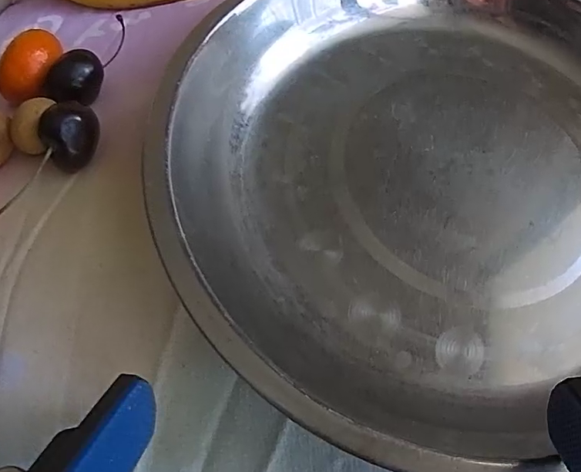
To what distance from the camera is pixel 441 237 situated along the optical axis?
15.5cm

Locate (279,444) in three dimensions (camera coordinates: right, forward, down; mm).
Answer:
(-4, 121, 57)

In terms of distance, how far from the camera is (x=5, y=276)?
0.495 feet

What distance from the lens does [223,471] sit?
11.7 centimetres

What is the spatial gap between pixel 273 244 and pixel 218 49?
0.248ft

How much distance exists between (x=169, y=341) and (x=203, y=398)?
21 millimetres

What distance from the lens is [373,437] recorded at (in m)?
0.097

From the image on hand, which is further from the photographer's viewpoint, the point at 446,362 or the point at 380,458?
the point at 446,362

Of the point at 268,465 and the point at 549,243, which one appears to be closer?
the point at 268,465

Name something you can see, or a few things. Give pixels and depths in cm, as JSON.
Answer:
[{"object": "large empty steel bowl", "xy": [453, 203], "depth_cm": 16.1}]

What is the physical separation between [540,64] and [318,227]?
143 millimetres

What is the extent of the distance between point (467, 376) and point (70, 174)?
161 millimetres

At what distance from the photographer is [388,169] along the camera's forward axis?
0.169m

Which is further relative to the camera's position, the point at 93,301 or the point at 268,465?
the point at 93,301

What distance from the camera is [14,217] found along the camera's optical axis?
6.45 inches

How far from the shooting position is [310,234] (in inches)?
6.16

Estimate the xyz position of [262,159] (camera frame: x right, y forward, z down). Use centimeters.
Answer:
(-1.0, 17.1, -2.8)

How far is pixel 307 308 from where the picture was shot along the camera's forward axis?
143 millimetres
